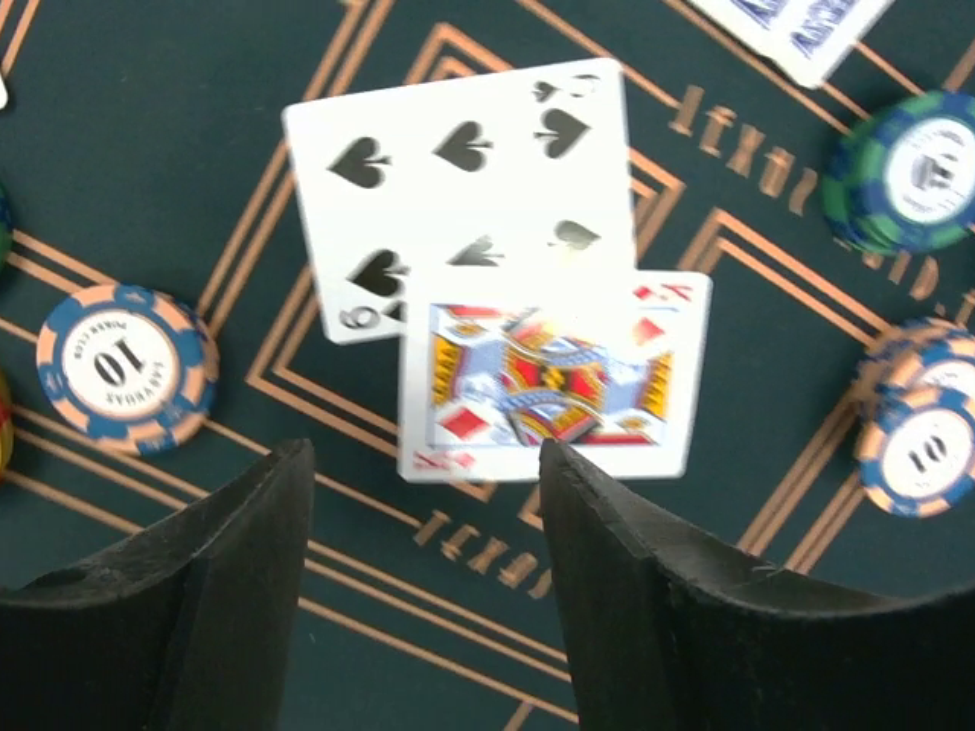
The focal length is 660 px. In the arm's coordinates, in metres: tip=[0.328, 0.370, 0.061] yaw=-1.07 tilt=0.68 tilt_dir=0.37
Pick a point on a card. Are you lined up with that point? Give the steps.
Card: pixel (515, 381)
Where the gripper would land if lowered vertically: (406, 442)
Offset right in the image: about 0.032 m
Offset up in the image: about 0.018 m
Image right, in the arm's axes = (cos(yaw), sin(yaw)) = (cos(-1.07), sin(-1.07)) = (0.480, -0.877)
Image up, in the arm's axes = (-sin(yaw), cos(yaw)) = (0.877, 0.480)
Move = offset right * image right + offset up * image up = 0.032 * (0.480, -0.877) + 0.018 * (0.877, 0.480) = (0.031, -0.019) m
Goal = tip + move = (0.328, 0.370) + (0.031, -0.019) = (0.359, 0.351) m
Length of the move = sqrt(0.031^2 + (-0.019)^2) = 0.036 m
Lined up (within 0.02 m)? 0.036 >= 0.02, so no
